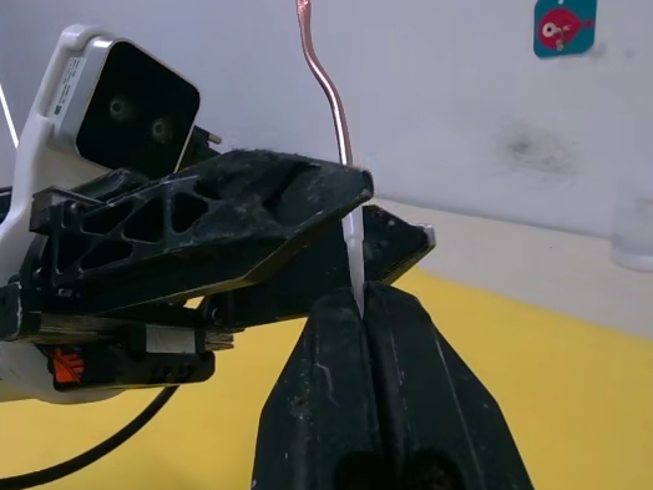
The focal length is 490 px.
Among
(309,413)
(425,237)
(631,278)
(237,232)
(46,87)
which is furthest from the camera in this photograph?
(631,278)

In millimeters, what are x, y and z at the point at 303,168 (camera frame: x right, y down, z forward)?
(-4, -14, 92)

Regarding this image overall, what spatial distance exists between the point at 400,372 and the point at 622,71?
2.066 ft

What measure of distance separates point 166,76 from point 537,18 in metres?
0.588

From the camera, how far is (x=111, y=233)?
0.110 metres

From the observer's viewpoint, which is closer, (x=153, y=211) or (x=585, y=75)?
(x=153, y=211)

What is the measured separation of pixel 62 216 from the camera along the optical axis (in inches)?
4.60

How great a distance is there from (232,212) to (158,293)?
3.2 cm

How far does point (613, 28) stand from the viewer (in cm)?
55.1

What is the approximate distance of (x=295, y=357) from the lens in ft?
0.236

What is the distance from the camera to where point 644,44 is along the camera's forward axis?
534 mm

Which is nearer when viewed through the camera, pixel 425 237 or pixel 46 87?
pixel 425 237

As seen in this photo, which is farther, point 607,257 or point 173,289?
point 607,257

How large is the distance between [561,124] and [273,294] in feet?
1.932

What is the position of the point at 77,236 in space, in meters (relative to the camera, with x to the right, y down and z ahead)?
(-0.061, -0.002, 0.116)

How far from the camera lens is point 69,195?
12.2cm

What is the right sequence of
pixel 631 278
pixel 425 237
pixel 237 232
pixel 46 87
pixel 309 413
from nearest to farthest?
pixel 309 413 → pixel 237 232 → pixel 425 237 → pixel 46 87 → pixel 631 278

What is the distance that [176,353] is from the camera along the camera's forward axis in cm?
13.8

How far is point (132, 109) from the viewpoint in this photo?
16.1 cm

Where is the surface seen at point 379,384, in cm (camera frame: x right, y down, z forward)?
(0.7, 2.0, 6.8)

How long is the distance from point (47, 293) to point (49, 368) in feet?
0.127

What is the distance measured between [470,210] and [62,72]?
67.4 cm

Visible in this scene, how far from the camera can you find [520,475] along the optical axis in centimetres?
5.8
